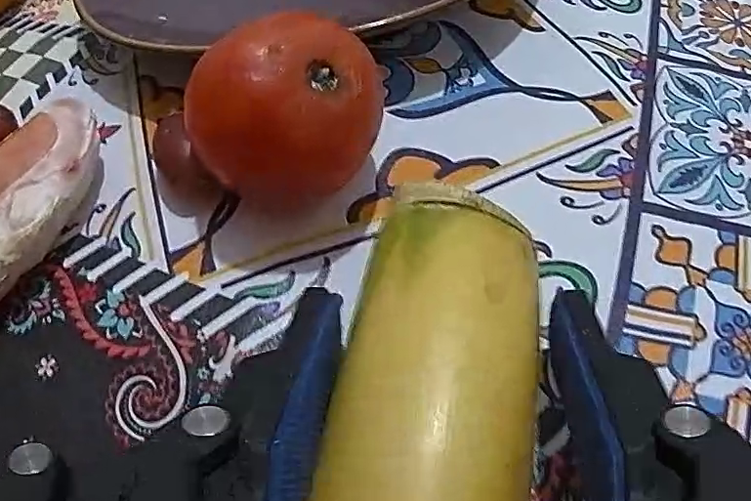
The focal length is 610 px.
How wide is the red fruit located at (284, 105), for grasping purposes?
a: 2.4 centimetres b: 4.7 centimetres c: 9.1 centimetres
b
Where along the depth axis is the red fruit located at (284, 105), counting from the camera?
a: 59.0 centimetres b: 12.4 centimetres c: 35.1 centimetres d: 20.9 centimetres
b
